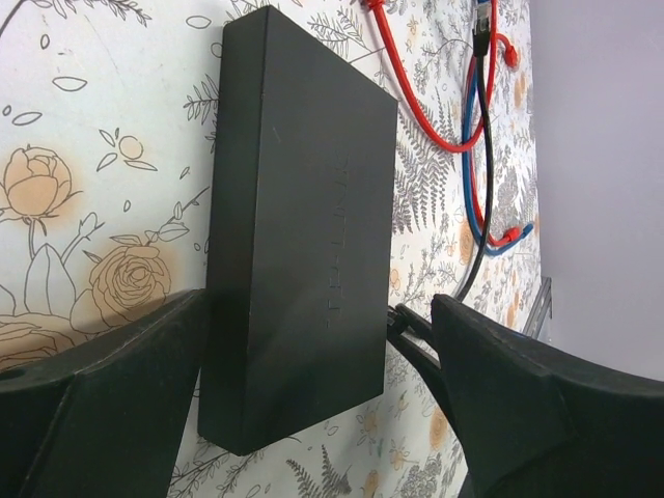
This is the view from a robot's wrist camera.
How much farther forward along the gripper's axis is the black switch box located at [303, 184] than the fingertips (mm)? No need to be exact.

Approximately 40 mm

What lateral offset do the fingertips have to make up to be aligned with the black switch box (mm)? No need to be exact.

Left: 7 mm

